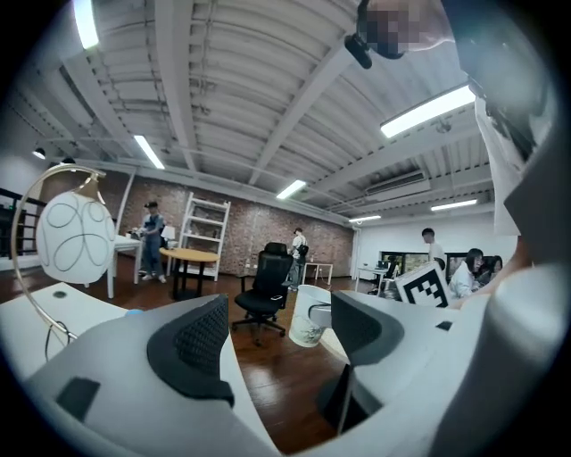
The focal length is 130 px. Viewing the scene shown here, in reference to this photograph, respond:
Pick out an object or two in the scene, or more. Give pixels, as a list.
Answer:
- cup [302, 331]
- thin hoop [13, 234]

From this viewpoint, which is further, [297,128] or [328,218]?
[328,218]

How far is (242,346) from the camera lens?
110.4 centimetres

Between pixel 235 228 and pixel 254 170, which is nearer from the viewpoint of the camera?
pixel 254 170

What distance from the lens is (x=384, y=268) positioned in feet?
11.637

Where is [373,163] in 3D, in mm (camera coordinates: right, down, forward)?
(1712, -1166, 2143)

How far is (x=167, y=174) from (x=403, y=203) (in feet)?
25.625

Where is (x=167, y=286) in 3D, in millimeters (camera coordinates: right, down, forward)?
(-2174, 1164, 1932)

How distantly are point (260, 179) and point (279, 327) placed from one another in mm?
3615

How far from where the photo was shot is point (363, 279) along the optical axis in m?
5.233

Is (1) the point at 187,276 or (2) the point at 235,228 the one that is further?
(2) the point at 235,228

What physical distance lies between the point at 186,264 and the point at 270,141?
8.719 feet

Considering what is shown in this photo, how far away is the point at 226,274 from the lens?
3.708m

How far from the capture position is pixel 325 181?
11.151 ft

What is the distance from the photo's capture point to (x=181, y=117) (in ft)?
4.473

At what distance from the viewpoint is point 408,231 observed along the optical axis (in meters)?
4.113

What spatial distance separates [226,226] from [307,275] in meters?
3.459

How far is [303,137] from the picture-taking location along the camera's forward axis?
7.084 feet
